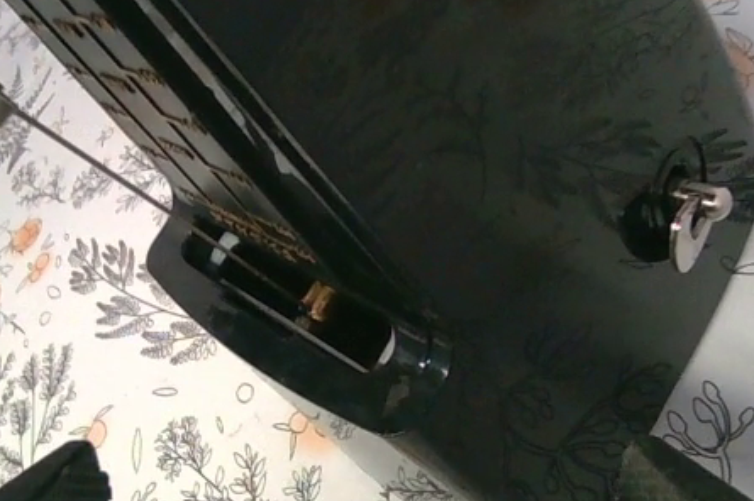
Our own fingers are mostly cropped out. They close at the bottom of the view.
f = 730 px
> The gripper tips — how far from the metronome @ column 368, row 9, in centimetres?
6.0 cm
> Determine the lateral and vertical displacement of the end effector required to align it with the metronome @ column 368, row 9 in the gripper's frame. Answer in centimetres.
left: 0.1 cm; up: 5.9 cm
